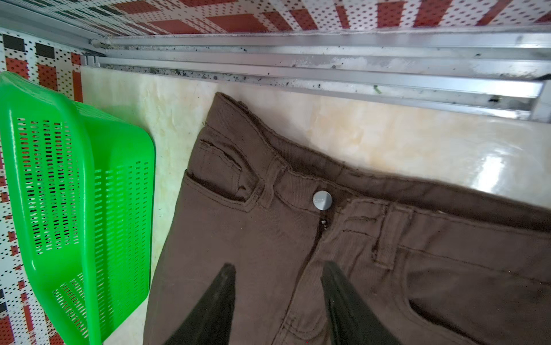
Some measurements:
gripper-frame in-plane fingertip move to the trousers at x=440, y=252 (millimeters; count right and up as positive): [128, -32]
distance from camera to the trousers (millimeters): 150
